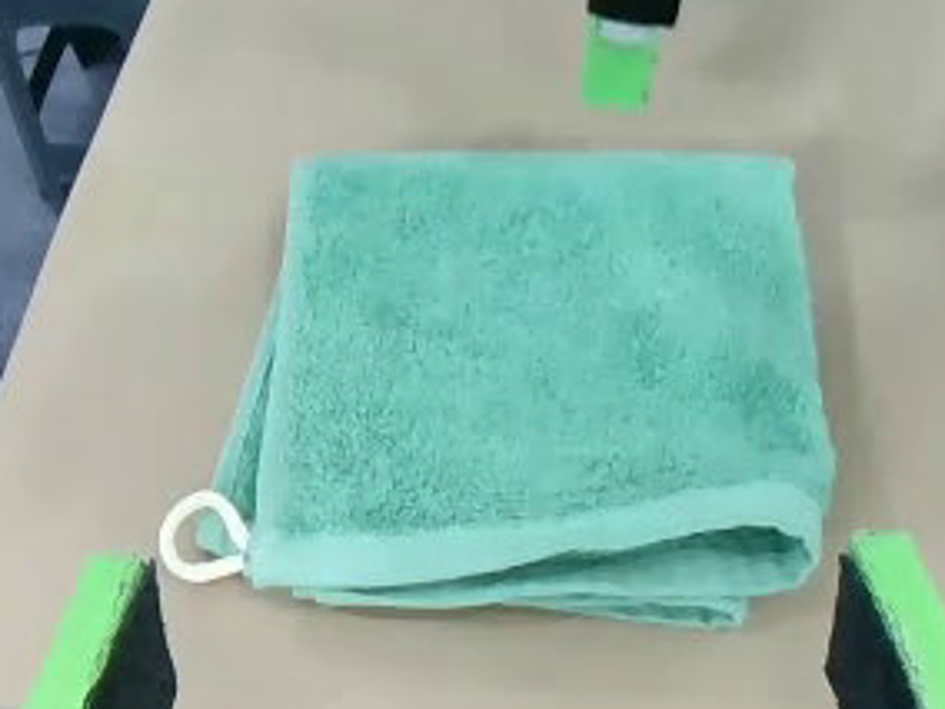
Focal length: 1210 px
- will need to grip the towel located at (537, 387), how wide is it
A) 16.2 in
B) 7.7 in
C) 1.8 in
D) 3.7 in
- B)
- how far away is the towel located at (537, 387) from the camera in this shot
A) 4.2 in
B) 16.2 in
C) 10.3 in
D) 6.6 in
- B)
